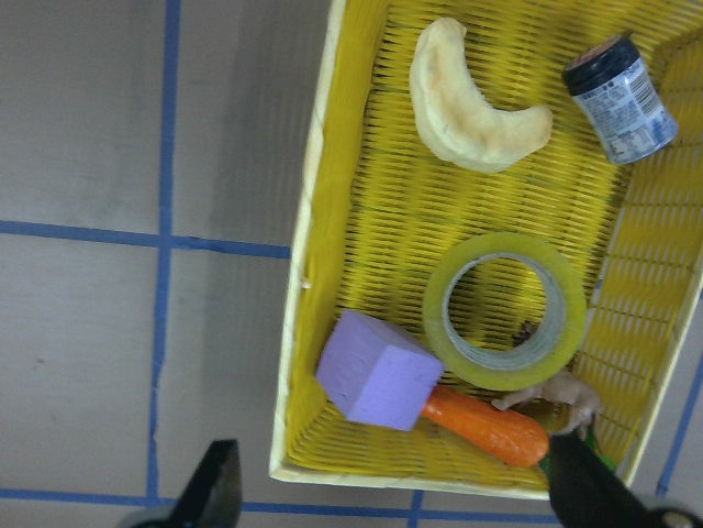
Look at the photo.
In this image, is the tape narrower than 200 millimeters? Answer: yes
The tape is how far from the camera? Answer: about 358 millimeters
